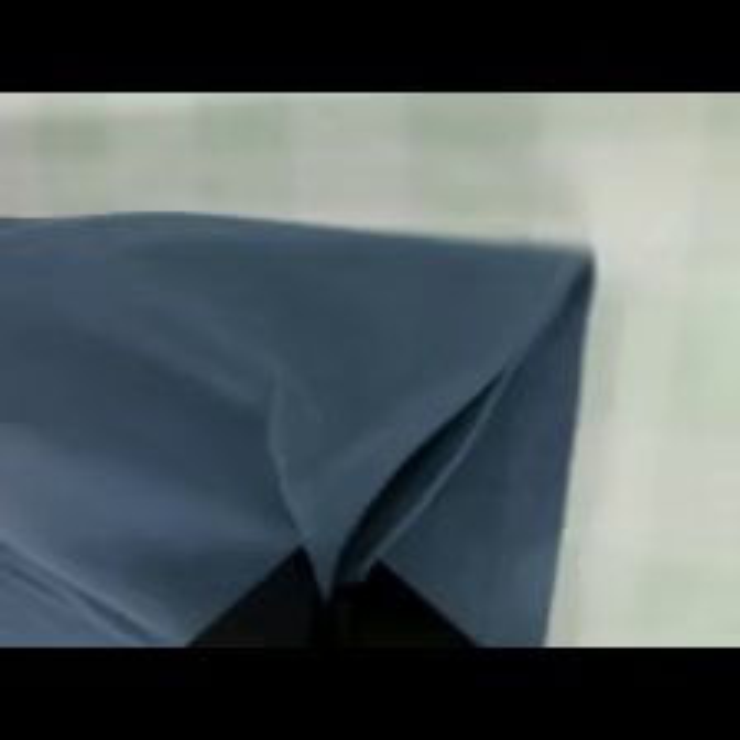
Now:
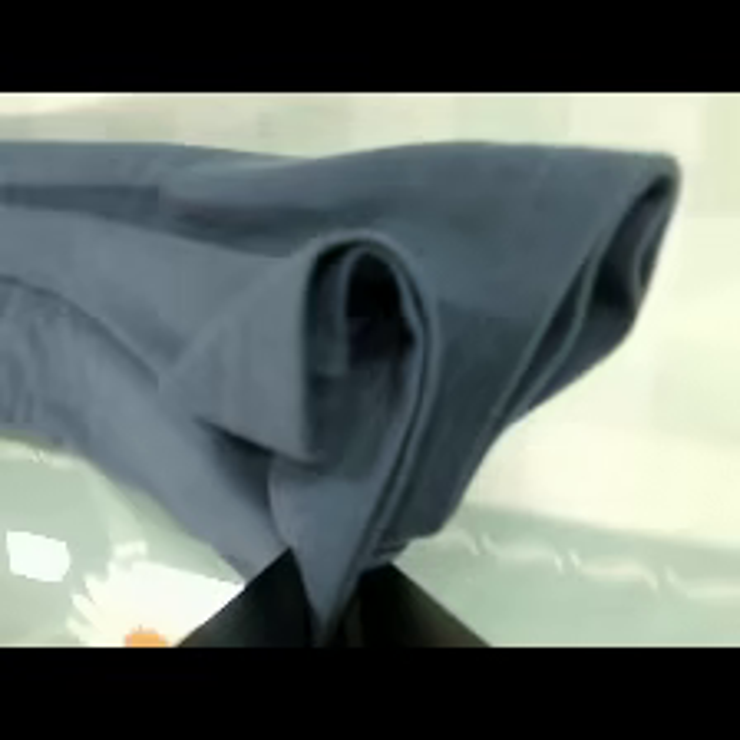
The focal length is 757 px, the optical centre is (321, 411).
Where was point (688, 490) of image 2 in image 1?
out of view
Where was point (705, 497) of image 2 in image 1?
out of view
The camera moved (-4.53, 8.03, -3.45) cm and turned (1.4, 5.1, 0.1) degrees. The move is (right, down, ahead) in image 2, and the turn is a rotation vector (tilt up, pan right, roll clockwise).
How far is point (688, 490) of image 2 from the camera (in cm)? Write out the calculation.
Same point in image 1: out of view, so can't triangulate
Depth by eye ≈ 28.3 cm
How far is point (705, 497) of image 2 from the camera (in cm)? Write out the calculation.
Same point in image 1: out of view, so can't triangulate
Depth by eye ≈ 28.1 cm
